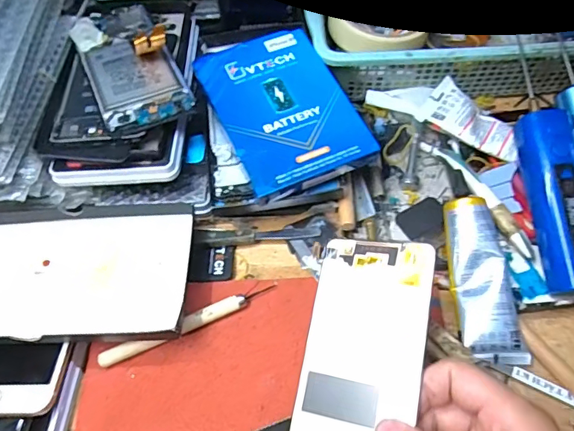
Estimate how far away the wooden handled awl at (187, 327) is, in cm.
33.6
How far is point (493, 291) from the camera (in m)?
0.317
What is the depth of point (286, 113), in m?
0.363
